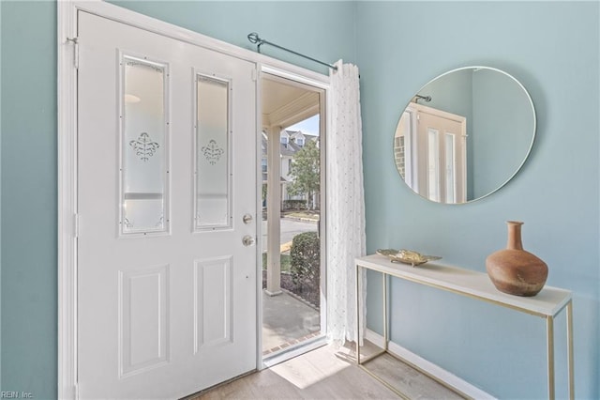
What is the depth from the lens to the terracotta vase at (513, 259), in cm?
117.3
